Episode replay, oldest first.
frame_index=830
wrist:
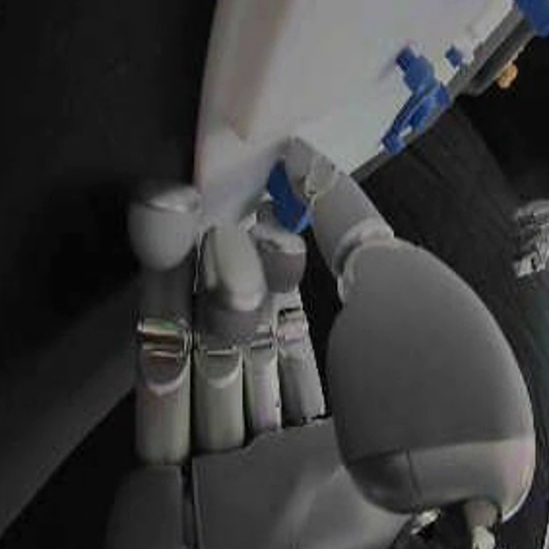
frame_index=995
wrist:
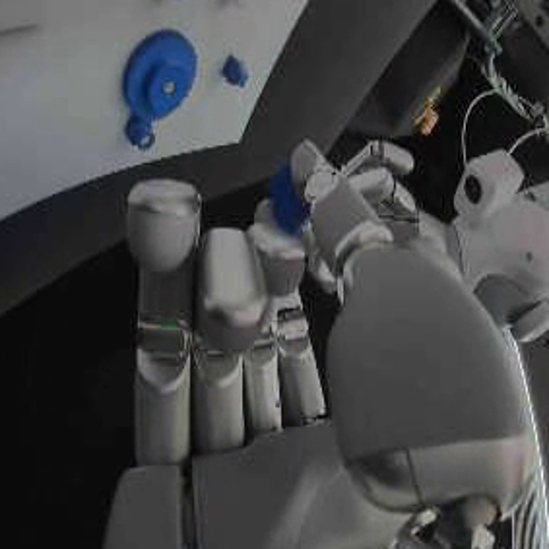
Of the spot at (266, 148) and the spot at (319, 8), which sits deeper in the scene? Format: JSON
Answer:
{"value": "spot at (266, 148)"}
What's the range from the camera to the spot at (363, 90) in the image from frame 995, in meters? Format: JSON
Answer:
{"value_m": 0.53}
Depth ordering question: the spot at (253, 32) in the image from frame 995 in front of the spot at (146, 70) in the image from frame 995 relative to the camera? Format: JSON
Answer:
{"value": false}
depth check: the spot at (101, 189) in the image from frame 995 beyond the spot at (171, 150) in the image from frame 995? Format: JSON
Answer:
{"value": false}
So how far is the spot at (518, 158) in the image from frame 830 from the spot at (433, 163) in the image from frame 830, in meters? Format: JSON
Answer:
{"value_m": 1.44}
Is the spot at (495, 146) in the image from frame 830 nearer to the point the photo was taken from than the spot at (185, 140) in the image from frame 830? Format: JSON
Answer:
{"value": false}
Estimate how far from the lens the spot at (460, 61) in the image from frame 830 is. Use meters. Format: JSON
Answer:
{"value_m": 0.14}
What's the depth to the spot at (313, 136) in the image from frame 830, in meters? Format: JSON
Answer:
{"value_m": 0.11}
